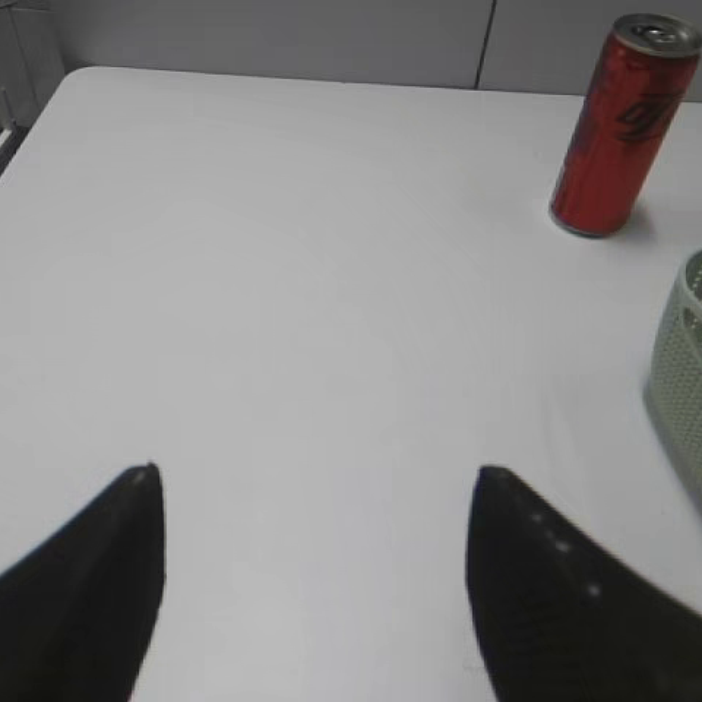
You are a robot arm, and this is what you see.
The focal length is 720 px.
<question>Relative to my gripper, is the red drink can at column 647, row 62 on the left or the right?</question>
<answer>right</answer>
<question>How far ahead of the fingertips is the red drink can, measured along the gripper's pointing direction in cm? No need to be exact. Write numbers in words.</question>
<answer>thirty-six centimetres</answer>
